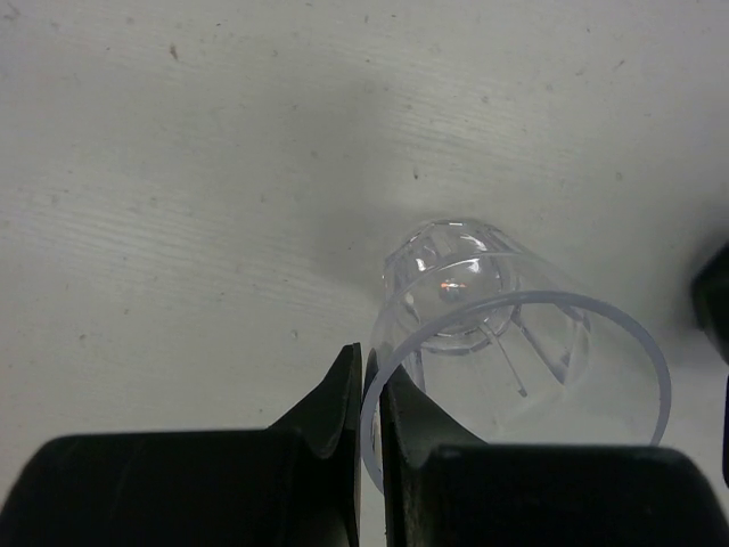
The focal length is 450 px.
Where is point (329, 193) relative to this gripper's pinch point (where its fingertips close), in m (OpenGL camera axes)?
(-0.017, 0.055, -0.040)

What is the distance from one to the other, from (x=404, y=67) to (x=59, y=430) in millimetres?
242

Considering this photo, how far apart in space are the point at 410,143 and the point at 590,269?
0.336ft

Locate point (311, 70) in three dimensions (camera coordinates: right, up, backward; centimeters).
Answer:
(-2.4, 8.1, -17.1)

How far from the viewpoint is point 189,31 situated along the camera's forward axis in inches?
6.49

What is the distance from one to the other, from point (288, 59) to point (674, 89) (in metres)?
0.15

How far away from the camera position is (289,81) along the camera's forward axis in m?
0.17

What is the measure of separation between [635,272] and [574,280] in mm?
29

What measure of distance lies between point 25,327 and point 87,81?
0.12 metres

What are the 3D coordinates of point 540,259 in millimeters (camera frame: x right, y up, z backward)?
(75, 10, -202)

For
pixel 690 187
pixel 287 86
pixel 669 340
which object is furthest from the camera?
pixel 669 340

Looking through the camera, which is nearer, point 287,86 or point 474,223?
point 287,86

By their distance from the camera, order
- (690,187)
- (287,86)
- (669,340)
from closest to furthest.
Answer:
(287,86) < (690,187) < (669,340)

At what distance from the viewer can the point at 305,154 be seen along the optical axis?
0.18 metres

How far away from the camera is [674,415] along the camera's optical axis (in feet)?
0.79

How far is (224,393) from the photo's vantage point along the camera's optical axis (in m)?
0.22

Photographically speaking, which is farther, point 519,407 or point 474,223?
point 519,407

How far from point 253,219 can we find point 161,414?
0.12 meters

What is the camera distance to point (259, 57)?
169mm

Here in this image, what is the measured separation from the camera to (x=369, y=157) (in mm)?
184

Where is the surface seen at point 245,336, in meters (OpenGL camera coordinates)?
(-0.061, -0.027, -0.213)

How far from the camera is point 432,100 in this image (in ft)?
0.58

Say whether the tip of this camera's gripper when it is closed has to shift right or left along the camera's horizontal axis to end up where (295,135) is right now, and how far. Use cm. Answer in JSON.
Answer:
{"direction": "left", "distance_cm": 3.0}

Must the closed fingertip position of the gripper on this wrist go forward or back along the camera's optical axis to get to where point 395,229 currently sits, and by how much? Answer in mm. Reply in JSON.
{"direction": "forward", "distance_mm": 47}

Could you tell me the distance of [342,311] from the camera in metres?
0.21

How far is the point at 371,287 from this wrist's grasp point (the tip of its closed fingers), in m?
0.06
